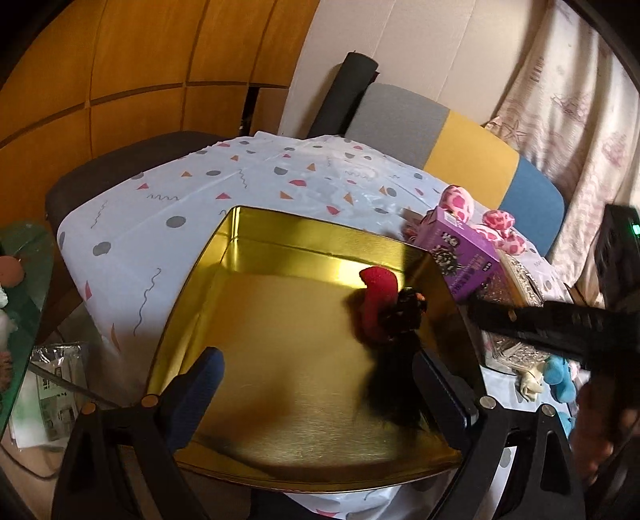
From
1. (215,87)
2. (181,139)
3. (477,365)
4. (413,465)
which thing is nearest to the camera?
(413,465)

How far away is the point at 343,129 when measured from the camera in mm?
1021

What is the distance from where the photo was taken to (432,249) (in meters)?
0.319

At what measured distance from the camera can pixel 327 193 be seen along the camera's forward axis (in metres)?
0.468

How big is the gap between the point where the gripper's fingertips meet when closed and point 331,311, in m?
0.141

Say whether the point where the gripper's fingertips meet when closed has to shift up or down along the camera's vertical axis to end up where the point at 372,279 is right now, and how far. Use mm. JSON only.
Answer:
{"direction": "up", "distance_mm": 35}

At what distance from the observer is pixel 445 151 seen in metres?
0.827

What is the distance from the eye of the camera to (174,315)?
16.3 cm

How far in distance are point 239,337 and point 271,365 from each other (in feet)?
0.134

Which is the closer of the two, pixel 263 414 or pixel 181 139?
pixel 263 414

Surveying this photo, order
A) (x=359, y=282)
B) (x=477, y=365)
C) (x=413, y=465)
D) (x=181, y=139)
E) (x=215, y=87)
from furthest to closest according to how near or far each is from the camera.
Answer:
(x=215, y=87) > (x=181, y=139) > (x=359, y=282) > (x=477, y=365) > (x=413, y=465)

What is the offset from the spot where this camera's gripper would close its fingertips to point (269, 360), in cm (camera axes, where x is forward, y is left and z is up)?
(8.0, 4.3, -3.8)

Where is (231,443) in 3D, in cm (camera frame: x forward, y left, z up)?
(15.0, 6.6, -12.5)

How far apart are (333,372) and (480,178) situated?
1.031 m

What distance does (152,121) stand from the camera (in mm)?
551

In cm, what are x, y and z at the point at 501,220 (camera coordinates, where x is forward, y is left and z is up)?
(37.5, -35.9, 11.6)

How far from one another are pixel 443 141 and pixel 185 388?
3.687ft

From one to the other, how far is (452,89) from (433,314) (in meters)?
1.245

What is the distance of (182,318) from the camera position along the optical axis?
0.183 meters

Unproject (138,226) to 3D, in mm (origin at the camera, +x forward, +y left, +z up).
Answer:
(279, 258, 77)

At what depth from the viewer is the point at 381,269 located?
0.281 meters

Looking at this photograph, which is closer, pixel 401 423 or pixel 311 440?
pixel 311 440

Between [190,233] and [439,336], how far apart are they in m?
0.350

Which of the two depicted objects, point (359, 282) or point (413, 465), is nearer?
point (413, 465)

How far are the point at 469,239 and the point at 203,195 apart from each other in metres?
0.423

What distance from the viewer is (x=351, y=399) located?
203 mm

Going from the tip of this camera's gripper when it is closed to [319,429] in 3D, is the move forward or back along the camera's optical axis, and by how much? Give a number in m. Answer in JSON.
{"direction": "forward", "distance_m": 0.046}
